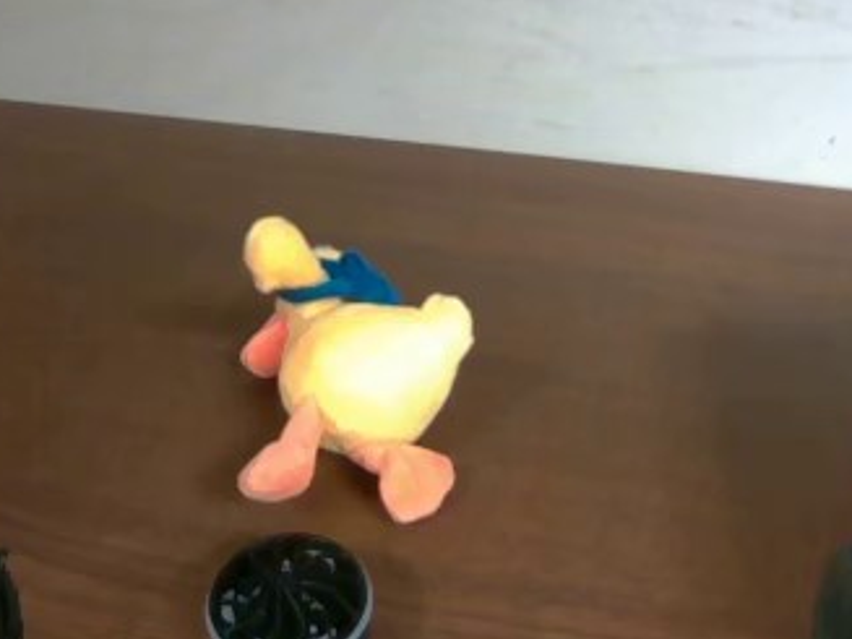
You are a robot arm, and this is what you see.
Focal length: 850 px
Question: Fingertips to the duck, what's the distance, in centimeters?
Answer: 22.9 centimetres.

